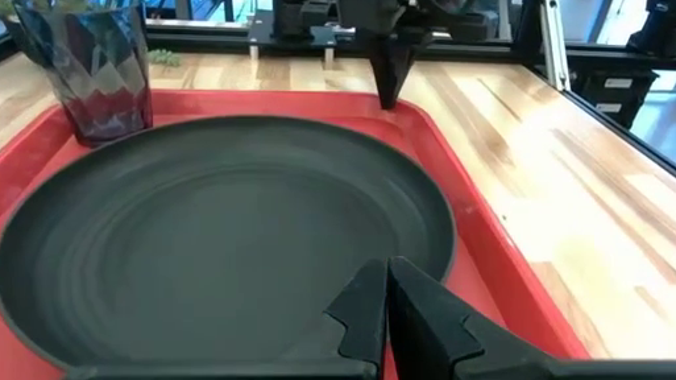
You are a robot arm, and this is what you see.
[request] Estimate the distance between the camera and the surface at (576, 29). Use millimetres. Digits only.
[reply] 3690
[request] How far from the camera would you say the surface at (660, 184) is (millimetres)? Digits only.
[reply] 393
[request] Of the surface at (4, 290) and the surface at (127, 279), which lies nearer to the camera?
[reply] surface at (4, 290)
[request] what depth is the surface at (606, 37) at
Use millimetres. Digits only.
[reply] 3689
